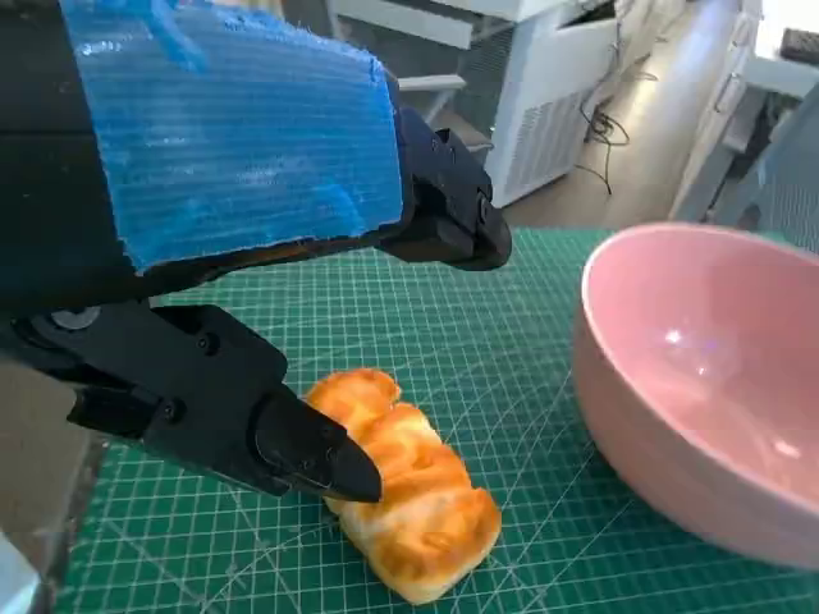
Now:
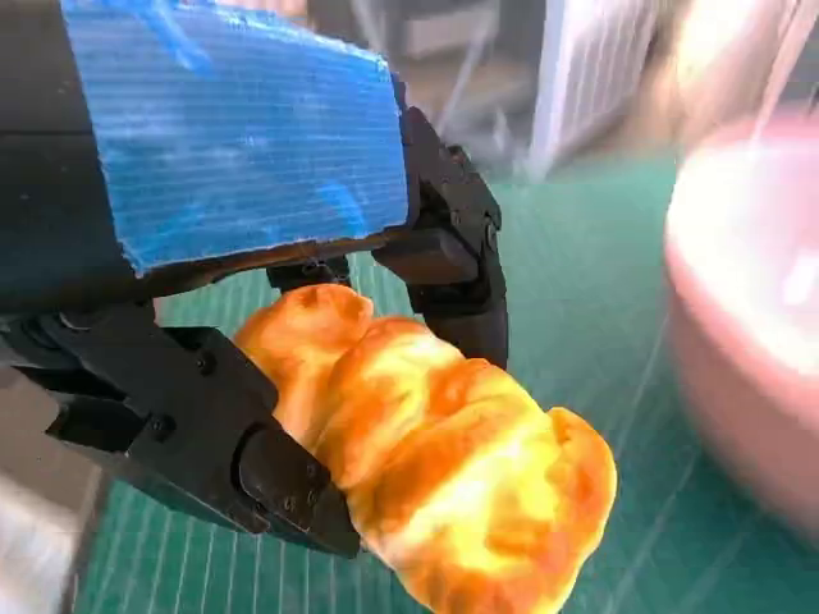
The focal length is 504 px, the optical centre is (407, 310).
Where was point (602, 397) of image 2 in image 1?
[526, 404]
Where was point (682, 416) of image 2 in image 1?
[585, 424]
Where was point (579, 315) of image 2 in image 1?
[513, 341]
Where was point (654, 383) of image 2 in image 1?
[566, 398]
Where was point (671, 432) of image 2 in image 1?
[575, 435]
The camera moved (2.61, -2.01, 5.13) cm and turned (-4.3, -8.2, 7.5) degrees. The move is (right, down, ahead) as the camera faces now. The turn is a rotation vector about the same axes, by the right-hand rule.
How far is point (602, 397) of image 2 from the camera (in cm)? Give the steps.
In image 1: (526, 404)
Lens distortion: small
With the camera's turn undone = (526, 404) rotated by (4.3, 8.2, -7.5) degrees = (613, 347)
Shift in y = 347 - 397 = -50 px
Pixels from centre = 347 - 310 = 37 px
Depth = (focal length * move down - pixels from centre * move ahead) / shift = (504 * (-2.01) - 37 * 5.13) / (-50) = (-1013.04 - 189.81) / (-50) = -1202.85 / (-50) = 24.1 cm
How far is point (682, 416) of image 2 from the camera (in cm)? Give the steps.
In image 1: (585, 424)
Lens distortion: small
With the camera's turn undone = (585, 424) rotated by (4.3, 8.2, -7.5) degrees = (680, 361)
Shift in y = 361 - 416 = -55 px
Pixels from centre = 361 - 310 = 51 px
Depth = (focal length * move down - pixels from centre * move ahead) / shift = (504 * (-2.01) - 51 * 5.13) / (-55) = (-1013.04 - 261.63) / (-55) = -1274.67 / (-55) = 23.2 cm
